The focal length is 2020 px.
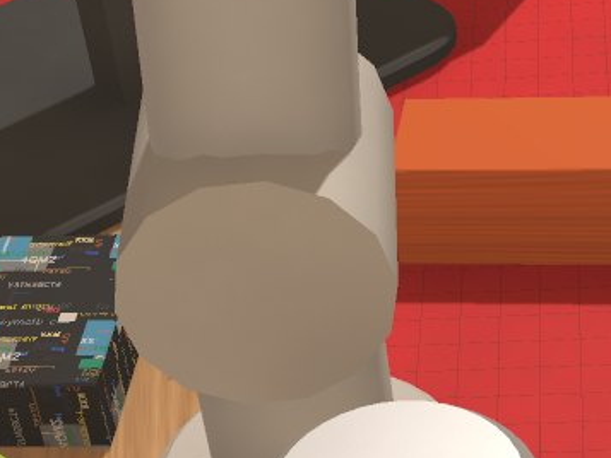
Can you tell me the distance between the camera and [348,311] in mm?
504

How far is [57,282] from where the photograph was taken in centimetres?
68.6

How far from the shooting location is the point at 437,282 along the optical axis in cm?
70.6

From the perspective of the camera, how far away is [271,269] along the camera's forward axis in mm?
497

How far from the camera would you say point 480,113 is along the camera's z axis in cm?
71.3

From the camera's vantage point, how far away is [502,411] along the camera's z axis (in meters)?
0.649

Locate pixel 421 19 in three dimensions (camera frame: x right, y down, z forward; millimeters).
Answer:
(48, -86, 827)

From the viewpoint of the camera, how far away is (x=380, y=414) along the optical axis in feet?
1.556

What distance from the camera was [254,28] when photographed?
0.469 meters

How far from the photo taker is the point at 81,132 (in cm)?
79.2
